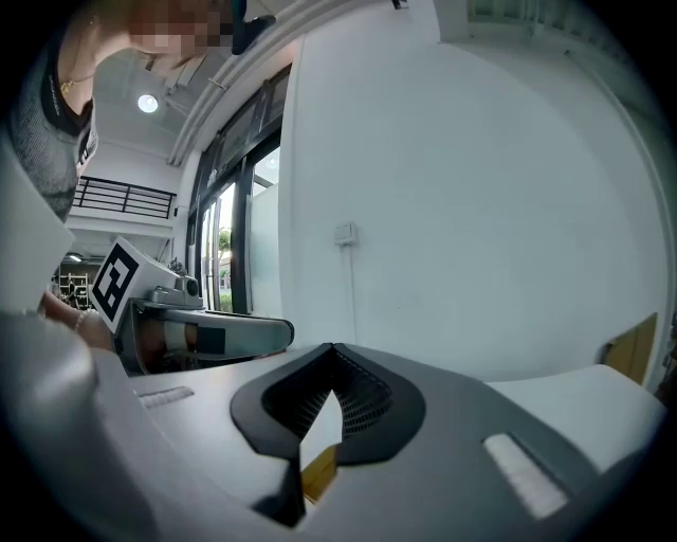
Checking: how far is the point at (334, 254) from my camera right now? Report lengths in mm.
Answer: 634
How do the point at (261, 273) and the point at (202, 177) compare, which is closer to the camera?
Answer: point at (261, 273)
The point at (477, 223) nearer to the lens than the point at (282, 210)?
Answer: yes
The point at (398, 226) — depth? Report lengths in mm.
Answer: 517
For this image, determine the depth of the point at (199, 178). Report lengths in mm.
Answer: 2716
Roughly how far is the point at (477, 223) from the point at (334, 254) in the actual scene? Report lengths in mm.
Answer: 511
